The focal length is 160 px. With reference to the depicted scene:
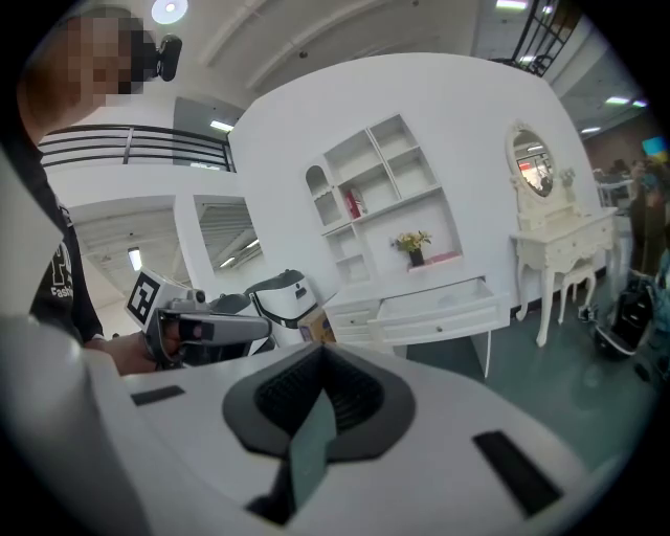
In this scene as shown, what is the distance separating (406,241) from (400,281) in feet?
0.92

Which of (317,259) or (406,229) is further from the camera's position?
(317,259)

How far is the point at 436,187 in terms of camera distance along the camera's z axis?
87.8cm

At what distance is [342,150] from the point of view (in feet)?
3.85

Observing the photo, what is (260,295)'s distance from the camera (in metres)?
1.33

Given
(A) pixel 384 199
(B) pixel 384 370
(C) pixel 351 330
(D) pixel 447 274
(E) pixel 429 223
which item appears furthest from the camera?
(A) pixel 384 199

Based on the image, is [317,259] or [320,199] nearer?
[320,199]

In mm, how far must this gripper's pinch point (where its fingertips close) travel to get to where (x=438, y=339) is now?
673

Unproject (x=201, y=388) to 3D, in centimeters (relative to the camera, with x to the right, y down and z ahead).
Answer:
(-5.7, 5.5, 4.9)

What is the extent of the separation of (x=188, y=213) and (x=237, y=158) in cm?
124.4

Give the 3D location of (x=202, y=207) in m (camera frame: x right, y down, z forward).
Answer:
(-1.821, -0.862, 1.849)

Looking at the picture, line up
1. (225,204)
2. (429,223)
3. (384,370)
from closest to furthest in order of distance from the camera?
(384,370) < (429,223) < (225,204)

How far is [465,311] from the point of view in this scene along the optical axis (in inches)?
19.09

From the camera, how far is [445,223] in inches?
42.57

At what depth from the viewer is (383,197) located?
1261 mm

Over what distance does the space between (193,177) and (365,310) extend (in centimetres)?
238.7

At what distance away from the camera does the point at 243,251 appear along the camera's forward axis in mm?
4851

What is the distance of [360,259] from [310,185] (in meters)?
0.83

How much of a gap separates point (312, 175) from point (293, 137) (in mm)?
692

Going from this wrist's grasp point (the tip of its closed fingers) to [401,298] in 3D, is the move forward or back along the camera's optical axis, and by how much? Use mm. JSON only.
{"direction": "forward", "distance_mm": 743}

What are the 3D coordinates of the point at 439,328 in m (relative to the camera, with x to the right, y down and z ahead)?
(0.440, 0.243, 0.536)

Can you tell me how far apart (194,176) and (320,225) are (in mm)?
1777

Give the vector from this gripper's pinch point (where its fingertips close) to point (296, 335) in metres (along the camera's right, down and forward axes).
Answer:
(-0.263, 0.519, 1.150)

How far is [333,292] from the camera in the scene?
5.634 ft

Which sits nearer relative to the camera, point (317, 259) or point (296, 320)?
point (296, 320)

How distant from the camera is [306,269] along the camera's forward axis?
1.82 m

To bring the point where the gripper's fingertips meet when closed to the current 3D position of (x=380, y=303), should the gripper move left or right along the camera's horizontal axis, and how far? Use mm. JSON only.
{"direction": "right", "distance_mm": 306}
